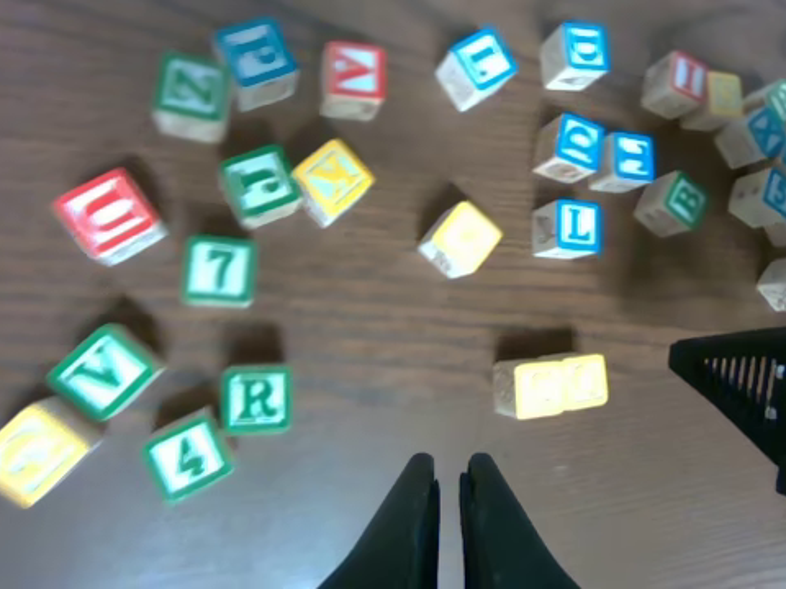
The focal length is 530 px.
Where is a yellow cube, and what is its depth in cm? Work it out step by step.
Position in the image: (333, 177)
Endpoints: (304, 202), (357, 159)
Apparent span = √((357 − 304)² + (202 − 159)²) = 68 px
True span ≈ 3.5 cm
Depth = focal length × true span ÷ apparent span = 530 × 3.5 ÷ 68 = 27.3 cm
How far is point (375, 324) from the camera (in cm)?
30.3
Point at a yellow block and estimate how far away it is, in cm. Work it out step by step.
Position in the image: (536, 375)
Endpoints: (539, 362), (539, 416)
Apparent span = 416 − 362 = 54 px
True span ≈ 3.0 cm
Depth = focal length × true span ÷ apparent span = 530 × 3.0 ÷ 54 = 29.4 cm
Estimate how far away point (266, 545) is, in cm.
27.3
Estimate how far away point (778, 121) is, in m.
0.389
